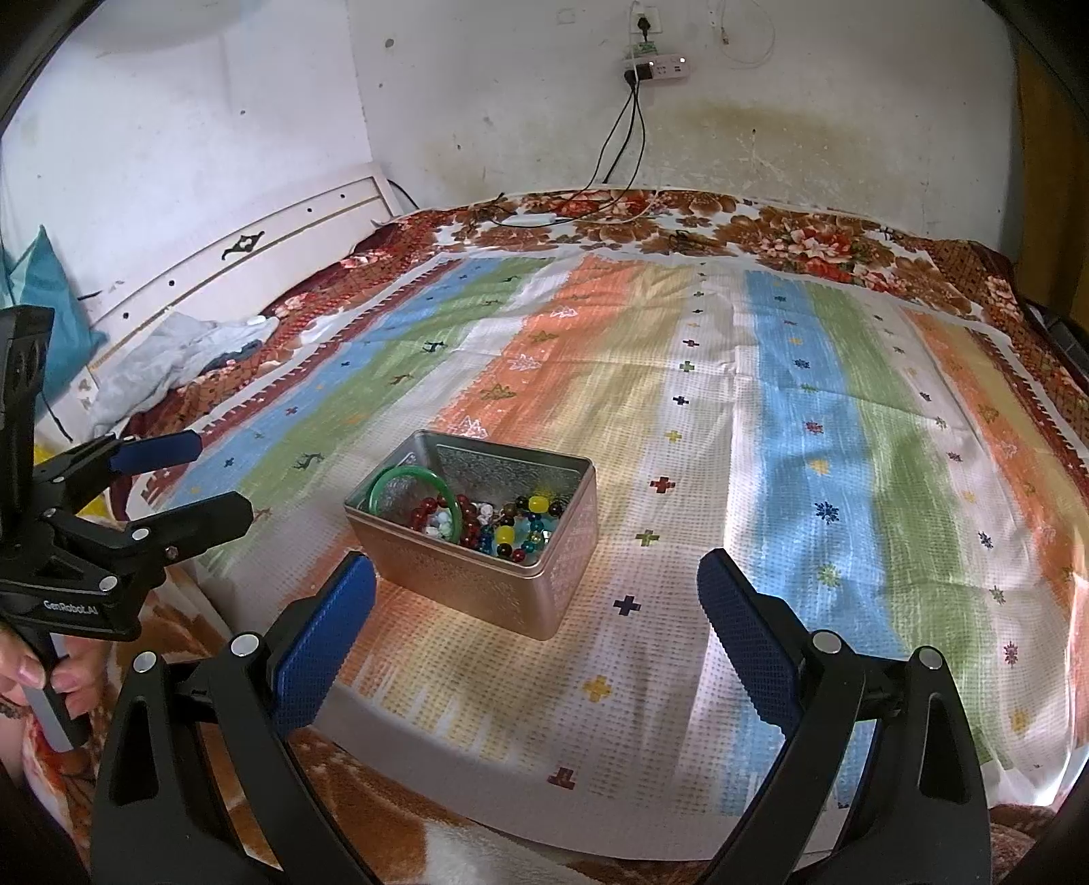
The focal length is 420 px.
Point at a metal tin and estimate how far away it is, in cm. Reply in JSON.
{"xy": [527, 600], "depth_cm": 20.4}
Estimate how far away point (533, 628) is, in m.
0.222
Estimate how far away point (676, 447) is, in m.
0.348
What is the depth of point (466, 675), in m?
0.211
